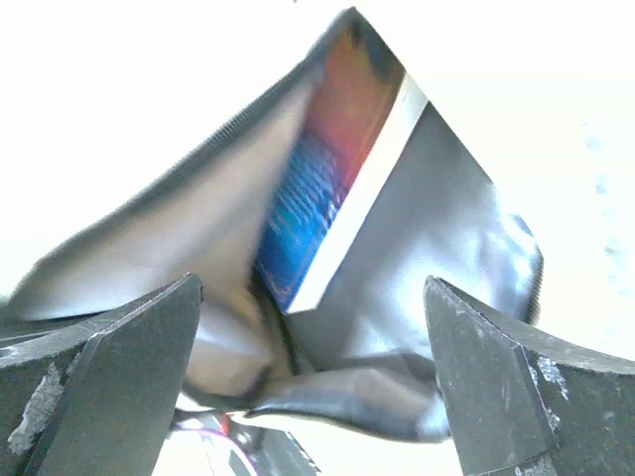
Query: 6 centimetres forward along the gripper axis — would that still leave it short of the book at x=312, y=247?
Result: yes
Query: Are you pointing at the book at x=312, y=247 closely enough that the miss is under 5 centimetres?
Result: no
